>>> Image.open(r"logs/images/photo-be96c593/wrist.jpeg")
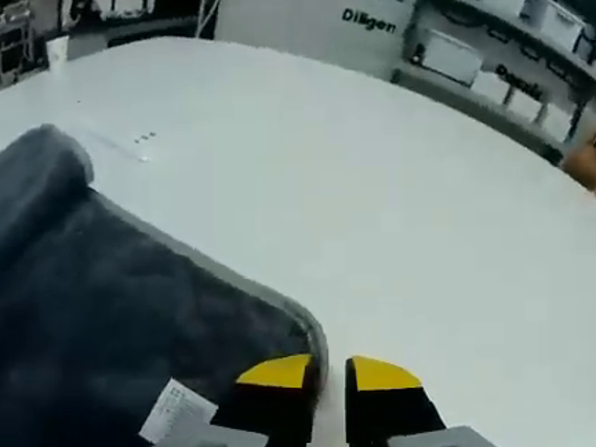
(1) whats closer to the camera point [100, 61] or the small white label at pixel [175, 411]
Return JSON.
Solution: {"answer": "small white label at pixel [175, 411]"}
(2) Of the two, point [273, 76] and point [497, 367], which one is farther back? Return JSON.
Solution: {"answer": "point [273, 76]"}
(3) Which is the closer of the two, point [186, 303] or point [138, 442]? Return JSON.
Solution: {"answer": "point [138, 442]"}
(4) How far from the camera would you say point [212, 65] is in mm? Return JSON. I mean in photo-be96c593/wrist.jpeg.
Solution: {"answer_mm": 522}
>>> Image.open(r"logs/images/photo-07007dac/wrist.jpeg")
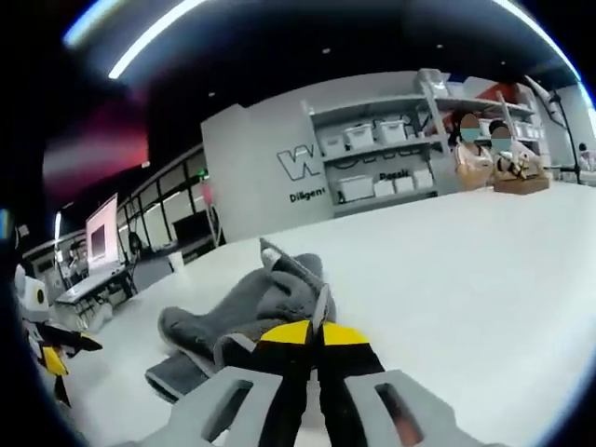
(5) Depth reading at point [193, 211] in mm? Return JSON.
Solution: {"answer_mm": 3589}
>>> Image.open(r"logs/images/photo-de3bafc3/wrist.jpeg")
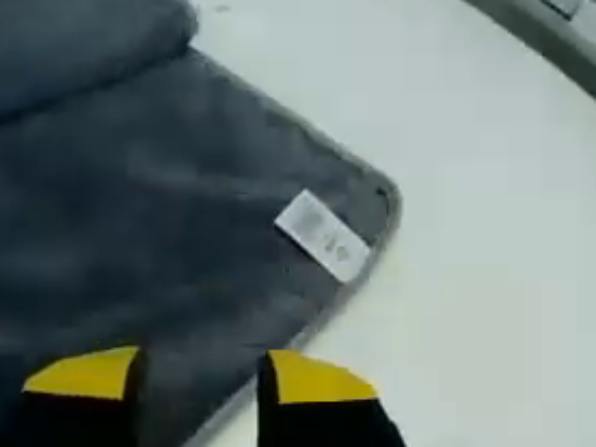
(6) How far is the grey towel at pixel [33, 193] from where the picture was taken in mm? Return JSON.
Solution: {"answer_mm": 201}
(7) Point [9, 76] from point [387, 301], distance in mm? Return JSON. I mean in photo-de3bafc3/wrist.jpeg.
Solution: {"answer_mm": 258}
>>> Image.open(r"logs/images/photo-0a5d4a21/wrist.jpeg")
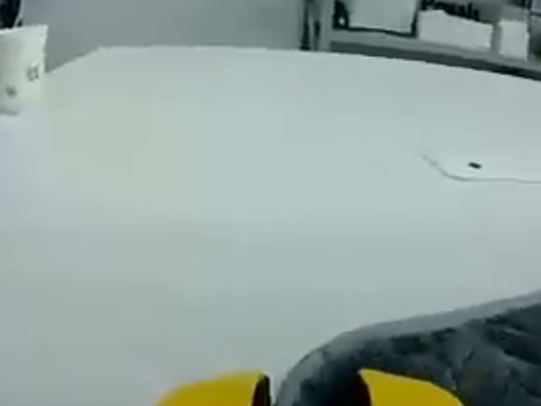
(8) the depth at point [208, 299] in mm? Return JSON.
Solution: {"answer_mm": 161}
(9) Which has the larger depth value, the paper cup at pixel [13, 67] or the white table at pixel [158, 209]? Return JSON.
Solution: {"answer": "paper cup"}
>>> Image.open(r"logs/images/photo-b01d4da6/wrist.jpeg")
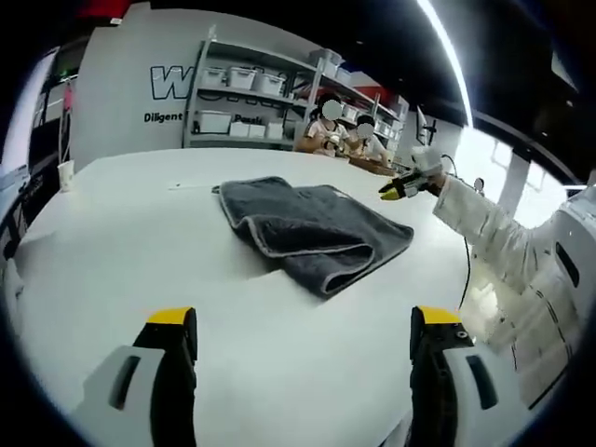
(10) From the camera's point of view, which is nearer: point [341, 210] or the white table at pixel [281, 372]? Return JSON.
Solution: {"answer": "white table at pixel [281, 372]"}
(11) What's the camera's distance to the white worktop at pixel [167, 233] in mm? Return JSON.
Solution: {"answer_mm": 266}
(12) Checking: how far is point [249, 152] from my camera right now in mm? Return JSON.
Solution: {"answer_mm": 987}
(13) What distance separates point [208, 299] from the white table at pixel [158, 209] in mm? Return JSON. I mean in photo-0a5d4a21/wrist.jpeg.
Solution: {"answer_mm": 78}
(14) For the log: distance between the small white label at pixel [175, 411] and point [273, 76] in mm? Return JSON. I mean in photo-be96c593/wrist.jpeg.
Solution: {"answer_mm": 540}
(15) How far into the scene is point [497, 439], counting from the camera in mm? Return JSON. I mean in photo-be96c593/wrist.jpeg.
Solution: {"answer_mm": 101}
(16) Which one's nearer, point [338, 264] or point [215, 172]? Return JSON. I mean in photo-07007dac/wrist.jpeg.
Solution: {"answer": "point [338, 264]"}
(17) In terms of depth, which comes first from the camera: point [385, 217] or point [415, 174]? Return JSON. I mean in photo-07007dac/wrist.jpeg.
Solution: {"answer": "point [385, 217]"}
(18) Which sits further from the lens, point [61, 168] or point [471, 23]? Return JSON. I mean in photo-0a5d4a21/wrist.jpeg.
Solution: {"answer": "point [471, 23]"}
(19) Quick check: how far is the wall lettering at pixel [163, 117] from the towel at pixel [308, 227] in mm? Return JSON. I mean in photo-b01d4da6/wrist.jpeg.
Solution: {"answer_mm": 2659}
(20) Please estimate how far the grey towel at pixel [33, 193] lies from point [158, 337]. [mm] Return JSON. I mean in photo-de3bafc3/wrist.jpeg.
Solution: {"answer_mm": 98}
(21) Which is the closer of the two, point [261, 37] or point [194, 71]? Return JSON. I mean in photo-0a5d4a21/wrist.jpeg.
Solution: {"answer": "point [194, 71]"}
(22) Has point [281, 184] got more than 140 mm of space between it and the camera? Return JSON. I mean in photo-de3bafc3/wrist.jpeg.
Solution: {"answer": true}
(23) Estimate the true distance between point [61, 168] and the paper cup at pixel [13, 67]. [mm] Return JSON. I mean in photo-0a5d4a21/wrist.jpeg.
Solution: {"answer_mm": 186}
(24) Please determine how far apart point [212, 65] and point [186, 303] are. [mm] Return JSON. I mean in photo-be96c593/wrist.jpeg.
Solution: {"answer_mm": 541}
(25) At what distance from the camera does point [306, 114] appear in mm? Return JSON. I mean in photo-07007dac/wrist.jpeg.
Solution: {"answer_mm": 1915}
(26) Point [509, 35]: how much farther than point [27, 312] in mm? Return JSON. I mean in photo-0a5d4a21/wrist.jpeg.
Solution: {"answer_mm": 1953}
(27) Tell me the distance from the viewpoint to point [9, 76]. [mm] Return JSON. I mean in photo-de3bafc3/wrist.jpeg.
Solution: {"answer_mm": 221}
